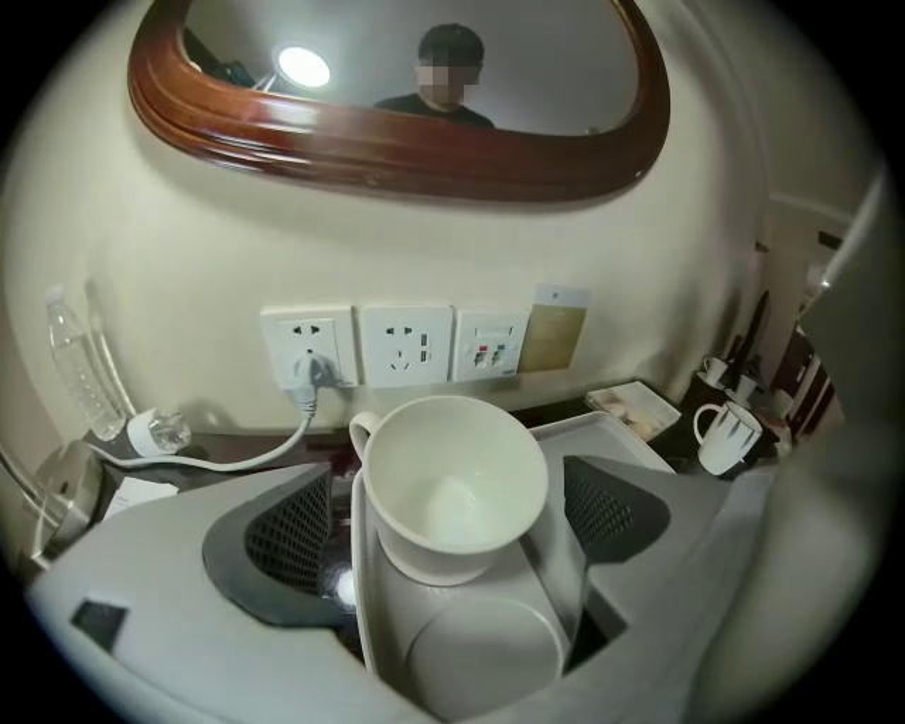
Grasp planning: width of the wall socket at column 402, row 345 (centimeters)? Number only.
9.1

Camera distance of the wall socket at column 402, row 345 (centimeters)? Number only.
21.0

